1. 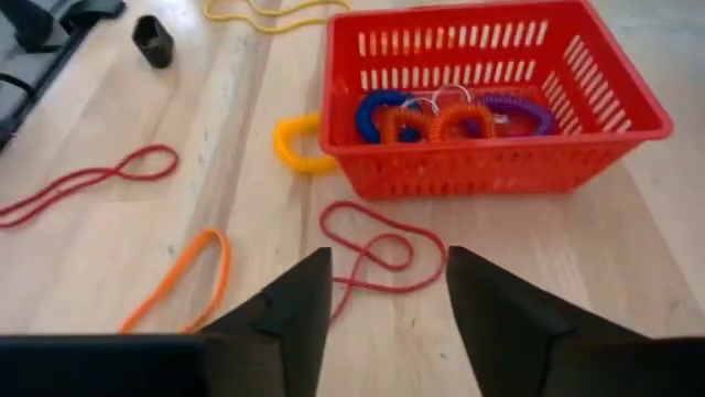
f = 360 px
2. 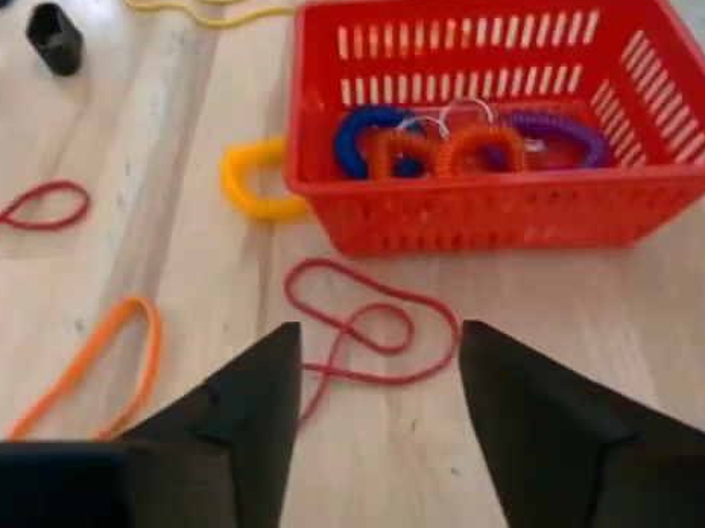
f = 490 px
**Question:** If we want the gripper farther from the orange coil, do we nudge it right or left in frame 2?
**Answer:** left

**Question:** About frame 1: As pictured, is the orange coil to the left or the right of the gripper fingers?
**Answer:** right

